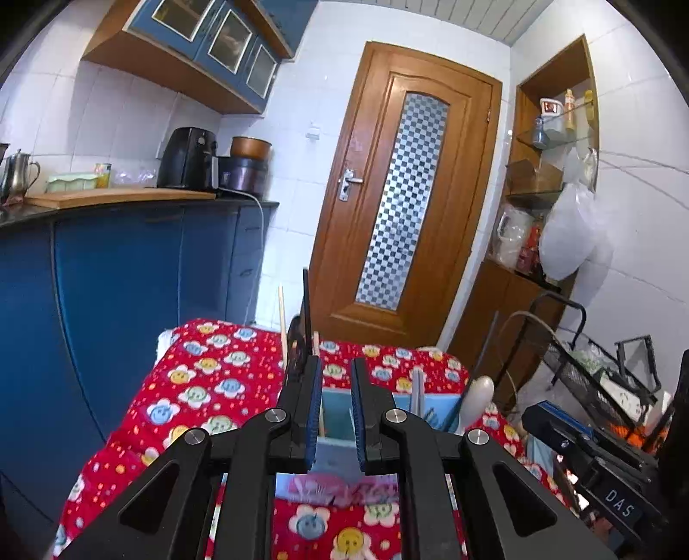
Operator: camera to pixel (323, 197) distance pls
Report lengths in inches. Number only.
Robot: 55.5
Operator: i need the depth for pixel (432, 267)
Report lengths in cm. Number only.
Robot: 143.5
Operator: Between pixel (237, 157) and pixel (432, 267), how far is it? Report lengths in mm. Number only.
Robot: 1214
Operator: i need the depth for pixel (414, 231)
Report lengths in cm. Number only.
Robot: 139.6
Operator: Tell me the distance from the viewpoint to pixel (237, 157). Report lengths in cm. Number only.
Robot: 114.9
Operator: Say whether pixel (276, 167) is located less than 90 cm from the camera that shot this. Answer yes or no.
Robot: no
